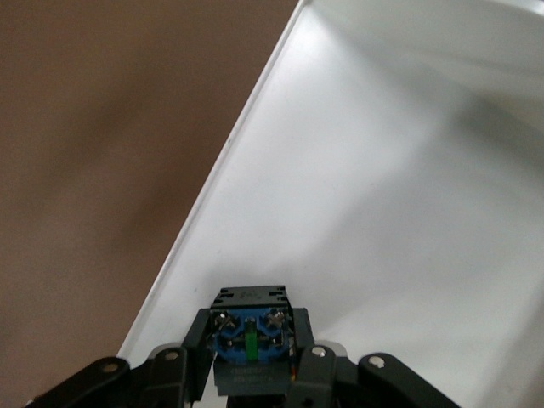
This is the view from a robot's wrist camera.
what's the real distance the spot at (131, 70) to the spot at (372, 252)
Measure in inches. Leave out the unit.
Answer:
12.8
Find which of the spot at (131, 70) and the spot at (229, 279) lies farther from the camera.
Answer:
spot at (131, 70)
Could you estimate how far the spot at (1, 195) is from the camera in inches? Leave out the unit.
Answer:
14.4
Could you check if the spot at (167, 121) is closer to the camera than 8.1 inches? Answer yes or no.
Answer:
no
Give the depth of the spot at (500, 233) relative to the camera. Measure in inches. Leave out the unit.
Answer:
6.5
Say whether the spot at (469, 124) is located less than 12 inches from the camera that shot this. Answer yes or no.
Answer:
yes
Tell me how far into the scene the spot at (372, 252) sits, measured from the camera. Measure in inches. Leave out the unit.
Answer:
6.7
